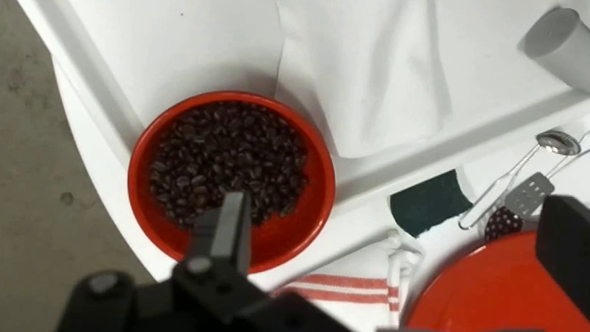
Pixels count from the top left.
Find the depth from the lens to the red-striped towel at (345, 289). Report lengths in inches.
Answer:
19.9
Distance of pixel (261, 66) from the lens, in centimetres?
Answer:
44.2
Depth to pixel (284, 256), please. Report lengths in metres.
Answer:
0.458
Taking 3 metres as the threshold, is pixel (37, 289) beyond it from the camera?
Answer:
no
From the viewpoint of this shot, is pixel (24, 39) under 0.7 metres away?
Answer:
no
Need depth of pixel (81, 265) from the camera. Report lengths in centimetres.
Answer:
143.7
